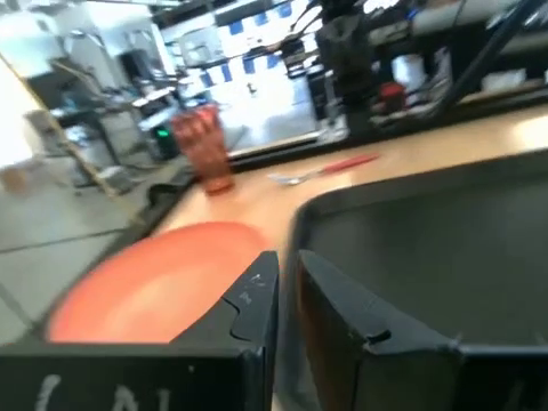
1. I wonder if the surface at x=58, y=272 is further away from the camera than the surface at x=151, y=18.
No
2. what is distance of the surface at x=481, y=322 to the camera
Report lengths in feet. Just the number.
0.9
3. What is the depth value of the surface at x=250, y=107? Report lengths in feet. Just the number.
17.8
4. I want to know how far the surface at x=56, y=39 is from the camera. Report lengths in feet. Just the number.
15.6
5. Could you figure out which of the surface at x=153, y=91 and the surface at x=491, y=151 is farther away?
surface at x=153, y=91
